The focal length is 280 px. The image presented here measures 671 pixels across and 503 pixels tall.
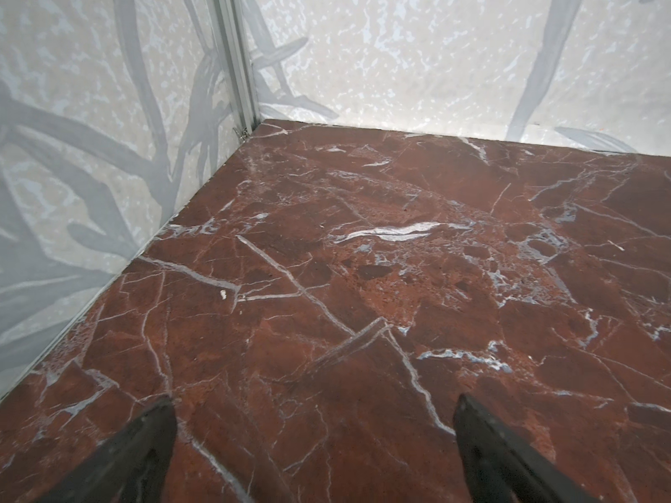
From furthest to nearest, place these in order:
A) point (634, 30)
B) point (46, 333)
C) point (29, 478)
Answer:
point (634, 30) → point (46, 333) → point (29, 478)

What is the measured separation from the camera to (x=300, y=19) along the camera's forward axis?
36.5 cm

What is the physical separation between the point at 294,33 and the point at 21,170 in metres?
0.336

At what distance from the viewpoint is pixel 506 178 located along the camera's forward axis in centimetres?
31.5

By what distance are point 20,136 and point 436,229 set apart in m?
0.345

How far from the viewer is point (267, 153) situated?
0.356 meters

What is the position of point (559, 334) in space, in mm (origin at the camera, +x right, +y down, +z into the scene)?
(148, 52, 199)

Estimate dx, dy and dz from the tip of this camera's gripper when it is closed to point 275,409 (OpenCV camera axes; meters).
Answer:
(-0.028, 0.037, 0.072)

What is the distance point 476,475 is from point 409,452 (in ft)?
0.258

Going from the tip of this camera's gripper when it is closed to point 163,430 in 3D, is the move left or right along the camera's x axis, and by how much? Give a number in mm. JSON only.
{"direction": "left", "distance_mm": 45}

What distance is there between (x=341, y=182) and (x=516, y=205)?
0.172 m

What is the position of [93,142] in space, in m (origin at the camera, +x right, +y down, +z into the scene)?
(-0.228, -0.096, 0.247)

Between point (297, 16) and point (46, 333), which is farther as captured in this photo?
point (297, 16)

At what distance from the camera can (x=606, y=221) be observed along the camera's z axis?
0.888 feet

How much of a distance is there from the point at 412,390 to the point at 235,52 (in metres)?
0.438

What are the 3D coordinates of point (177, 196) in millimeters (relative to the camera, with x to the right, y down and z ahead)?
(-210, -68, 357)

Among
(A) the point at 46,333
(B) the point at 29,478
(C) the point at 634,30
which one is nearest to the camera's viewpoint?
(B) the point at 29,478

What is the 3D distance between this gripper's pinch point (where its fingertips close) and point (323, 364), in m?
0.091

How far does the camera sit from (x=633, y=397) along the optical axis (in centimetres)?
17.5

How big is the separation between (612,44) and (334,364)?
42.2 centimetres

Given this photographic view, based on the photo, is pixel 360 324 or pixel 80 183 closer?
pixel 360 324

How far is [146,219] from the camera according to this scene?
0.317 m

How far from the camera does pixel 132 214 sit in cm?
29.8

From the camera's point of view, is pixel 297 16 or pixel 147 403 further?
pixel 297 16

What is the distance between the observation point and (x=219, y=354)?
186 mm

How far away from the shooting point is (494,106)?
0.380m

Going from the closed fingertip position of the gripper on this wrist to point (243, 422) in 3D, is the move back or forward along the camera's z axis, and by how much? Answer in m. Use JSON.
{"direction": "forward", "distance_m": 0.066}
